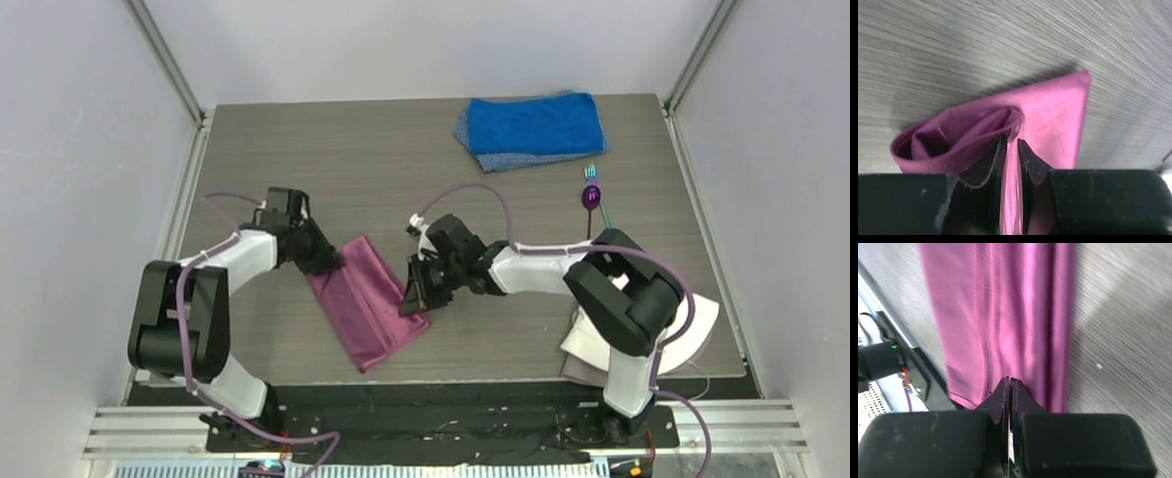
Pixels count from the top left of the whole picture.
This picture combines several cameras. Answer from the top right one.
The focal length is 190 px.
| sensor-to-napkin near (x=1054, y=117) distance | 17.6 cm. |
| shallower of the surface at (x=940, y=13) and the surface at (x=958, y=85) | The surface at (x=940, y=13). |
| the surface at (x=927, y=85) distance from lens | 11.3 cm. |
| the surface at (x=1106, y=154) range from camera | 28.6 cm. |
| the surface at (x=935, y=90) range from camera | 11.7 cm. |
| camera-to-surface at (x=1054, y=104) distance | 16.7 cm. |
